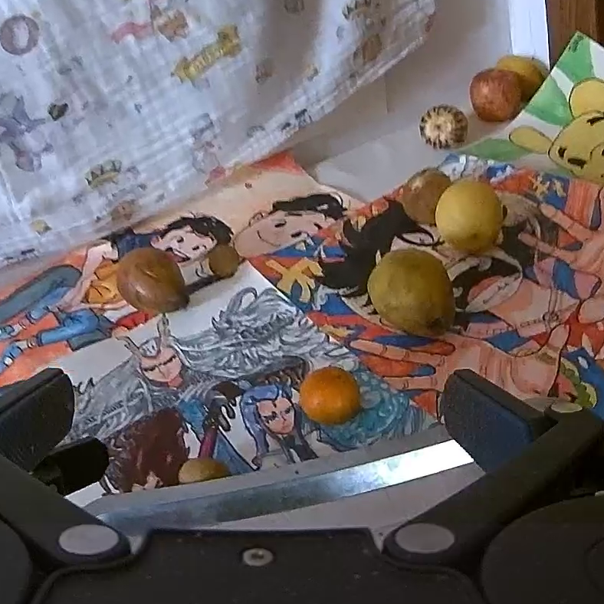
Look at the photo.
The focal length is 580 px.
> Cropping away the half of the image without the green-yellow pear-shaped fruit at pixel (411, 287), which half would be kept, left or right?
right
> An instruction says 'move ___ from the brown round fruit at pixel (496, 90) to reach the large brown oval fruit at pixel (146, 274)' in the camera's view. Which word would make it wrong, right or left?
right
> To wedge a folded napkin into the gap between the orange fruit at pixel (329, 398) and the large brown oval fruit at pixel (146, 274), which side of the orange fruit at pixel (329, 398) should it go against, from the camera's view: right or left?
left
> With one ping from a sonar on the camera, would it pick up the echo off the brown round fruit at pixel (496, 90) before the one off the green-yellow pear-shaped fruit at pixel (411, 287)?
no
